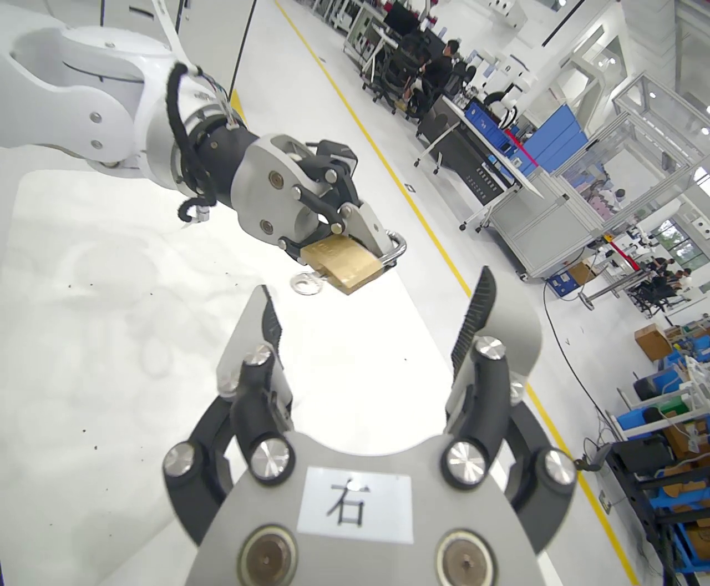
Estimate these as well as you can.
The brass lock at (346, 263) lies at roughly 17cm from the camera.
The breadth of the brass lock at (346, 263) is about 3cm.
